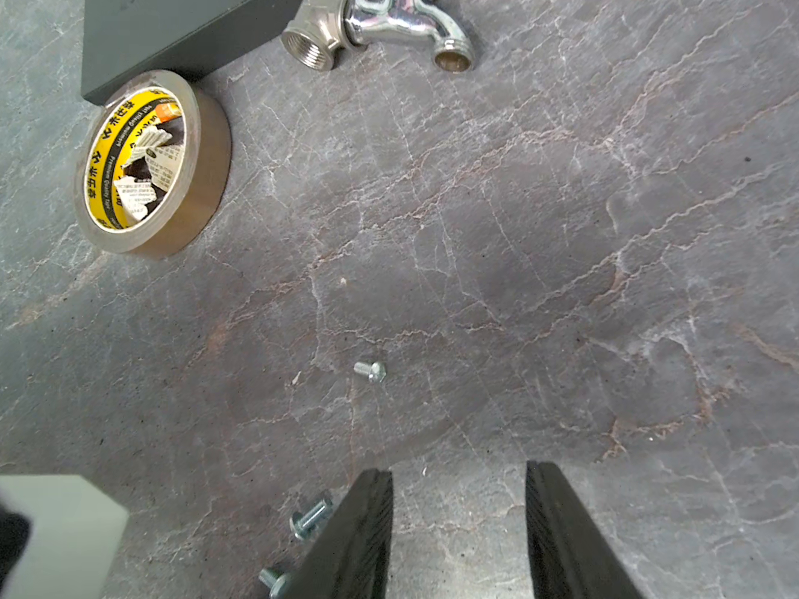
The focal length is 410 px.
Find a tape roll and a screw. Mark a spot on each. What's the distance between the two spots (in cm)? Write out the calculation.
Tape roll: at (159, 108), depth ≈ 24.2 cm
Screw: at (304, 523), depth ≈ 17.1 cm
Gap in the image plane ≈ 22.1 cm
Depth gap = 24.2 - 17.1 = 7.1 cm
Total distance = √(gap in the image plane² + depth gap²) = √(22.1² + 7.1²) = 23.2 cm
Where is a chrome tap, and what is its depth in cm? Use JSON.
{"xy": [340, 20], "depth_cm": 19.7}
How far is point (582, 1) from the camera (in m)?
0.18
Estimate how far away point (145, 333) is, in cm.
22.9
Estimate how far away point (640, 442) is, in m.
0.14
